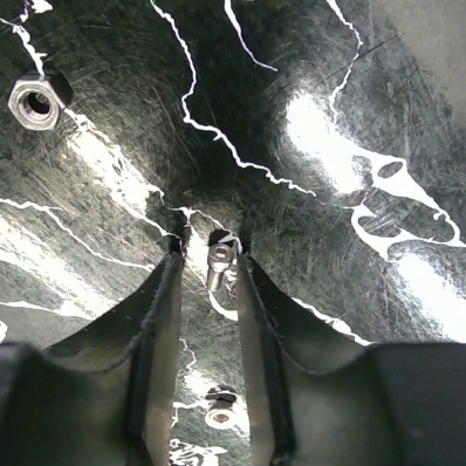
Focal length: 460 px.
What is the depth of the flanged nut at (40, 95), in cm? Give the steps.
Physical size: about 1.7 cm
Endpoints: (21, 124), (56, 73)
Size in pixels = sqrt((56 - 21)^2 + (124 - 73)^2) = 62 px
Distance = focal length * physical size / size in pixels = 460 * 1.7 / 62 = 12.6 cm
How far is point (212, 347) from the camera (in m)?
0.172
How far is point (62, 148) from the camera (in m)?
0.131
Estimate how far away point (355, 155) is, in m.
0.131
